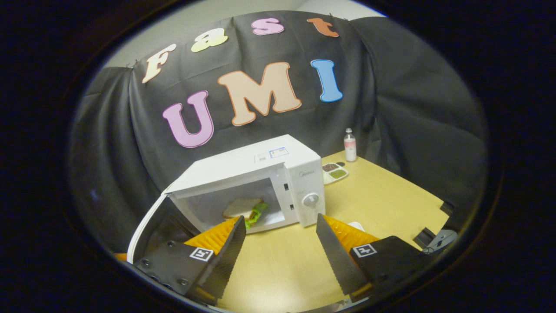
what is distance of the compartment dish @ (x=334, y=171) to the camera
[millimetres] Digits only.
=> 622
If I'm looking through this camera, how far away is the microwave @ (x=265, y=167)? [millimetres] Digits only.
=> 307
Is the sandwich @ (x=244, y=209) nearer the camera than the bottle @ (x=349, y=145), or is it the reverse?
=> sandwich
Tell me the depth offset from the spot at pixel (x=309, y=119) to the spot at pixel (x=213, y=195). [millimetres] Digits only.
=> -142
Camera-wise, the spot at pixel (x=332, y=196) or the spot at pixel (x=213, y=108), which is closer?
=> spot at pixel (x=332, y=196)
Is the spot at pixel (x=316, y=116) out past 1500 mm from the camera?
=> No.
